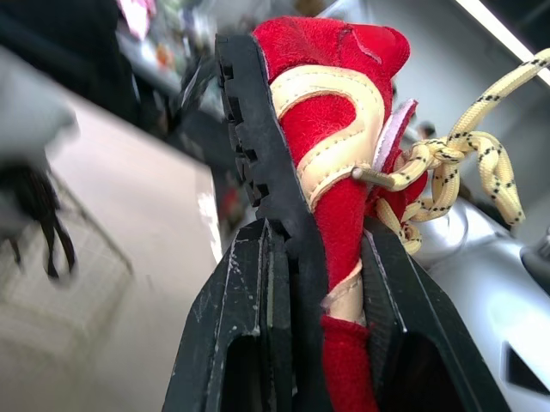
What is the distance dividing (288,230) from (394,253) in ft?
0.081

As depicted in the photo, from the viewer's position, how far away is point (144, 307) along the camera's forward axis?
1.222 feet

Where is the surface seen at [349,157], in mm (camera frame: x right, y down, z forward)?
(18, -12, 85)

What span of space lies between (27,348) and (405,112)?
0.323m

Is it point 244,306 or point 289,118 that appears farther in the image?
point 289,118

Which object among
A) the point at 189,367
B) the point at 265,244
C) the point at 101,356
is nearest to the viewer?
the point at 189,367

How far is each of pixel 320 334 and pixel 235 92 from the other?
72mm

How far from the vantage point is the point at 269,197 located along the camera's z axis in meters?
0.087

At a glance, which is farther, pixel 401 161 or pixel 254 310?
pixel 401 161

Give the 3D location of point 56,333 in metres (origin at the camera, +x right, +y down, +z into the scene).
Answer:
(-0.192, 0.112, 0.290)

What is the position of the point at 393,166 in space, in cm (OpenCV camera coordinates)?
(3.4, -1.1, 10.1)

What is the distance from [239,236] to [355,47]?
73mm

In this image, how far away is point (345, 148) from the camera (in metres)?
0.086

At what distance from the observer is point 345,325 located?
66mm

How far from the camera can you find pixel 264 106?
0.318 ft

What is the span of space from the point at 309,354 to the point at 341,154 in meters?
0.047

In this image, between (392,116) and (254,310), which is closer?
(254,310)

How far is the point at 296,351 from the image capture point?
69 millimetres

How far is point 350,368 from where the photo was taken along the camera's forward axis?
64 millimetres

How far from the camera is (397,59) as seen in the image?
113mm

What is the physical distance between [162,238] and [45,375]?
0.254 metres

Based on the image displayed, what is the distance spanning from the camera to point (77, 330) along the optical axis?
0.997 ft

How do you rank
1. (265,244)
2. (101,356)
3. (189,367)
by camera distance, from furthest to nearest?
(101,356) > (265,244) > (189,367)
